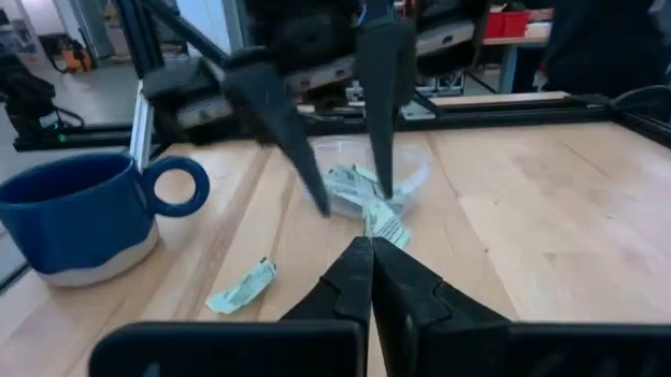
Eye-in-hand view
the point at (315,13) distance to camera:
17.8 cm
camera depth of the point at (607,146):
47.3 cm
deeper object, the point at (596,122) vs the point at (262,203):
The point at (596,122)
